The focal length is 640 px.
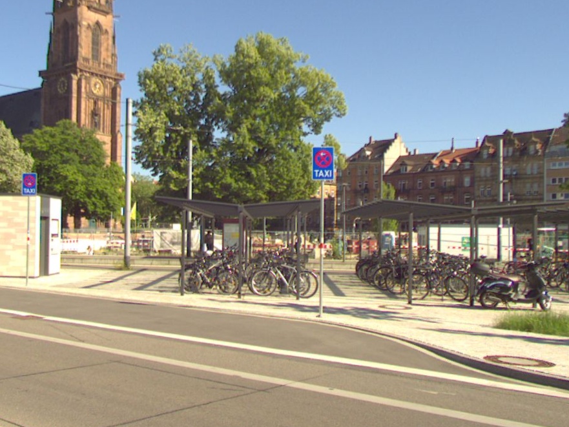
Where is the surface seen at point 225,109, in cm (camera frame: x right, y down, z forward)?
(-553, -925, 5884)

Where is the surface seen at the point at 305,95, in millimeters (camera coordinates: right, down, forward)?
(1924, -11183, 63900)

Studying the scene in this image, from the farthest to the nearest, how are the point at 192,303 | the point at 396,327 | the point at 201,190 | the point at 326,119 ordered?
1. the point at 326,119
2. the point at 201,190
3. the point at 192,303
4. the point at 396,327

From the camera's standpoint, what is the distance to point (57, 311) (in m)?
12.7

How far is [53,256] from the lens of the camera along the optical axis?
23.2 m

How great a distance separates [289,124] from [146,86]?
13967 millimetres

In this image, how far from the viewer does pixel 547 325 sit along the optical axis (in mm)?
12267

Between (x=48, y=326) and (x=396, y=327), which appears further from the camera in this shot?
(x=396, y=327)

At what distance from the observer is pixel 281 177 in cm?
5776

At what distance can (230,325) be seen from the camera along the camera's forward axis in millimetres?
11304

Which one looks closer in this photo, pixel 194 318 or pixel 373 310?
pixel 194 318

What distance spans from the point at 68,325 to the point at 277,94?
5290 cm

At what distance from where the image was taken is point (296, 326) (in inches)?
441

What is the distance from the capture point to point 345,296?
1824 centimetres

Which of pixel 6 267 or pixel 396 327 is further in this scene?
pixel 6 267

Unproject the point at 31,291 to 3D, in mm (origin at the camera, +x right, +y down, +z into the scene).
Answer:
(-6941, 2067, 16957)

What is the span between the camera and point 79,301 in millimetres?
14625

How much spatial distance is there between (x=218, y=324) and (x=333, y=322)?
206 cm

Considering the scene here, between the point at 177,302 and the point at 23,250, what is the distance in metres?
8.83

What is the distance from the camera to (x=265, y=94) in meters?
57.2

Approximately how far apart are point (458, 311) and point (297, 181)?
147ft

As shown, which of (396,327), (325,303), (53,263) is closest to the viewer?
(396,327)

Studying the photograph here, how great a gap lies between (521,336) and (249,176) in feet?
161
